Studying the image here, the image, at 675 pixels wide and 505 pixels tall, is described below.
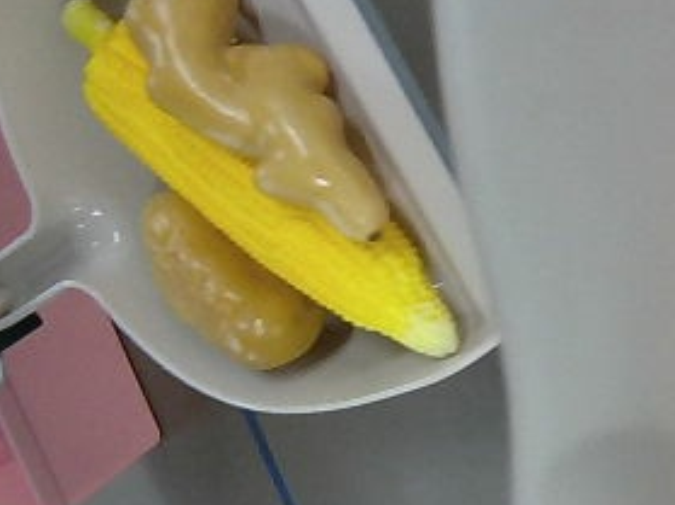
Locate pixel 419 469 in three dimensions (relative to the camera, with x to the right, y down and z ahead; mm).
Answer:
(46, 124, 630)

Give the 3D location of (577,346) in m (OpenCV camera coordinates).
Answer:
(0.026, 0.010, 0.121)

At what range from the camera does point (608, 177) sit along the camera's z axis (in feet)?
0.388

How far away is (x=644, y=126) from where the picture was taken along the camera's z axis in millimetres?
117

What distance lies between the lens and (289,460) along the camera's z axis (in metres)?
0.710

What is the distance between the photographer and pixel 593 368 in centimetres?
12.0

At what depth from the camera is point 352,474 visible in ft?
2.206

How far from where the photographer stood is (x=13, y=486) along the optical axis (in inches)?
29.97

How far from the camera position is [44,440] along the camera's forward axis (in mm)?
722

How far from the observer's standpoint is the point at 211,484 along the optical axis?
2.556 ft

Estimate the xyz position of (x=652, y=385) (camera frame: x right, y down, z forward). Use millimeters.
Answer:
(34, 14, 117)

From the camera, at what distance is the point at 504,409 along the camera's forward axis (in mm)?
566

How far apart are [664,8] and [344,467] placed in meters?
0.582
